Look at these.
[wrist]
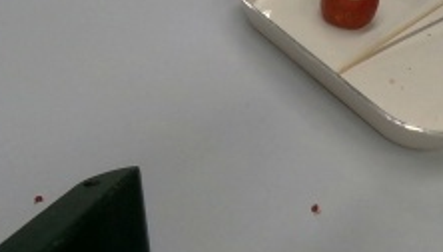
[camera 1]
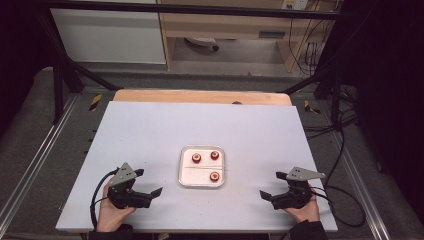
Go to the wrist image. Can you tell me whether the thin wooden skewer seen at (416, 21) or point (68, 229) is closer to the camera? Point (68, 229).
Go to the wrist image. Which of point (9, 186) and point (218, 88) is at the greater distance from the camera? Point (218, 88).
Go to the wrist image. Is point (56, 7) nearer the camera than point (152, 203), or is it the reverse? Point (152, 203).
